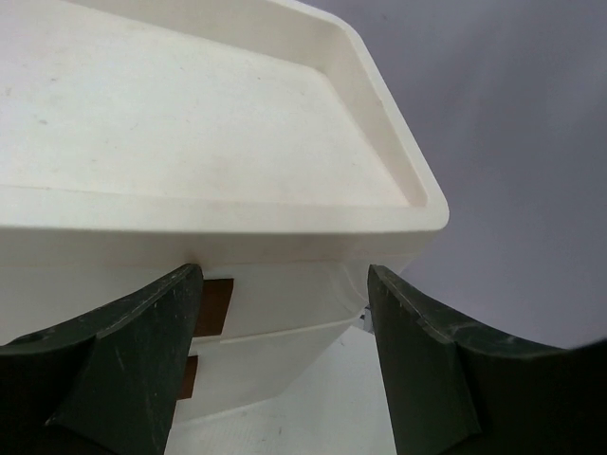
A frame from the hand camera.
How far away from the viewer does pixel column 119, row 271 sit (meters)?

It's 0.133 metres away.

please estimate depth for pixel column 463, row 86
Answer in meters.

0.333 metres from the camera.

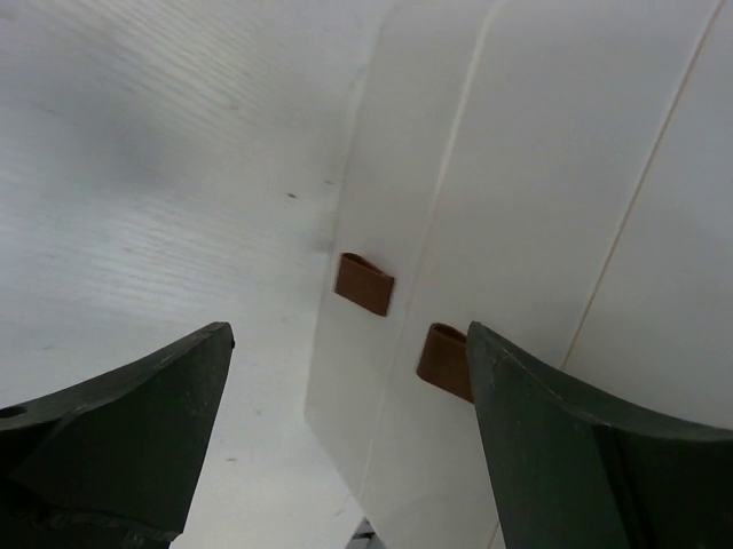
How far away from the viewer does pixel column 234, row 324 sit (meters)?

It's 0.251 metres away.

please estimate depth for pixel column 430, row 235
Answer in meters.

0.184 metres from the camera.

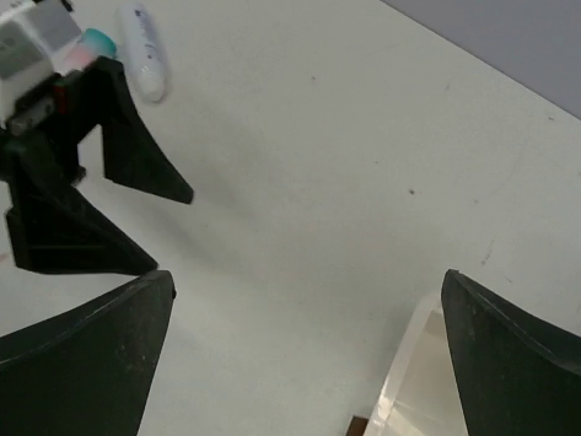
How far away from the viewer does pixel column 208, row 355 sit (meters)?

It's 0.496 metres away.

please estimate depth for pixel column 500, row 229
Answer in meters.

0.521 metres from the camera.

